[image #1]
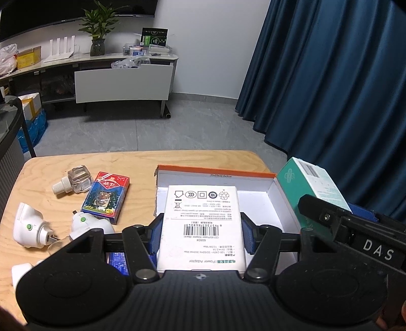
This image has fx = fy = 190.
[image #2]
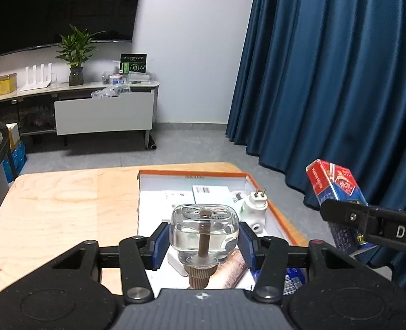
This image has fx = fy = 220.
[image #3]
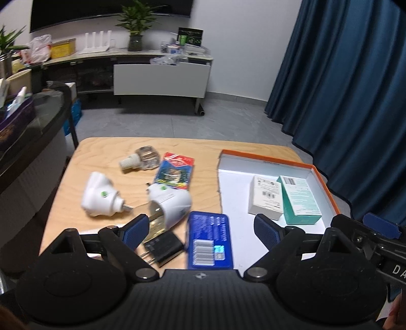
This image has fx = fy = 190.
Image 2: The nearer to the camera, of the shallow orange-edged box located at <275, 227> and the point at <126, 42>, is the shallow orange-edged box located at <275, 227>.
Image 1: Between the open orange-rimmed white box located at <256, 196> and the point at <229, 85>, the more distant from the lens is the point at <229, 85>.
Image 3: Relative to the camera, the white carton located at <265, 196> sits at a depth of 31.3 cm.
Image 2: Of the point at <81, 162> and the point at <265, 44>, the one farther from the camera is the point at <265, 44>.
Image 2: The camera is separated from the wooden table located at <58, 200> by 35.1 cm.
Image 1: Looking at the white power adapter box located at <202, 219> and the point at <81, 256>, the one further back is the white power adapter box located at <202, 219>.
